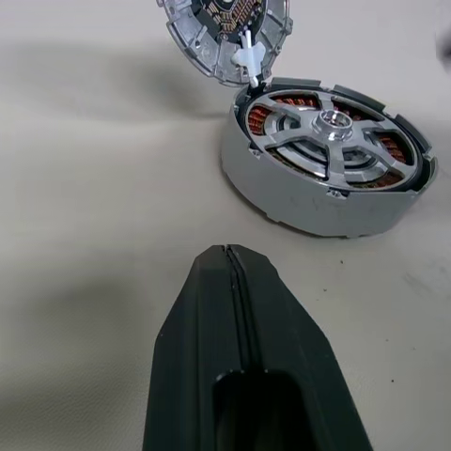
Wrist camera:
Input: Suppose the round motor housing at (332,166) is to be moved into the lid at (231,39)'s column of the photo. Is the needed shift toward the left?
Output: yes
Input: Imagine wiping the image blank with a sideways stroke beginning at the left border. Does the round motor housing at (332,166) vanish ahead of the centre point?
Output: no
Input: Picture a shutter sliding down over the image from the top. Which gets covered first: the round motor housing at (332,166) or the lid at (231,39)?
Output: the lid
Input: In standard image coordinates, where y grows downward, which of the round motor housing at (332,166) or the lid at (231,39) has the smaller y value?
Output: the lid
